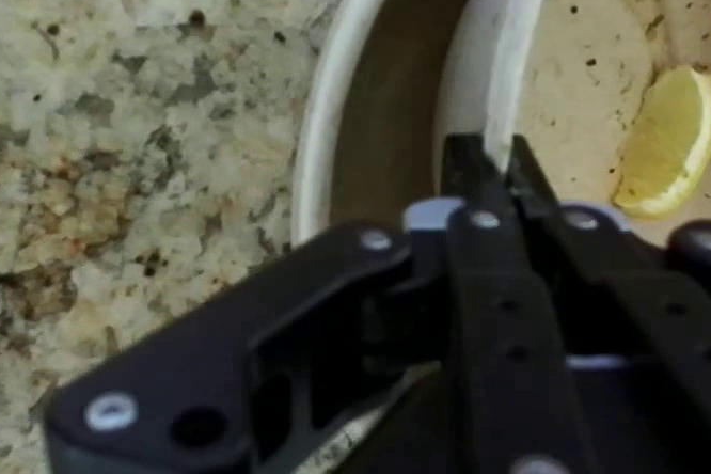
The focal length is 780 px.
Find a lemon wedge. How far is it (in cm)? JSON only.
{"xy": [668, 148], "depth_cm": 27.5}
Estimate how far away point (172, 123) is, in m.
0.225
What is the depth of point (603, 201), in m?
0.282
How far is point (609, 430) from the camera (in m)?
0.085
